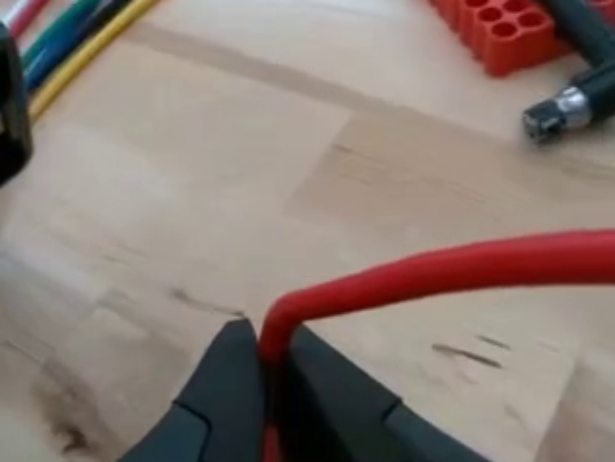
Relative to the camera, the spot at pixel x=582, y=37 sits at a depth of 18.7cm.
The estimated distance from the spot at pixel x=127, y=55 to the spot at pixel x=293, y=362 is 18.3cm.
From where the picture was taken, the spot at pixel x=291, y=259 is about 17.4cm away.
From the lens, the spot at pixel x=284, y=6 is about 24.0cm away.
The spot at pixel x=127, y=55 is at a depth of 23.7cm.
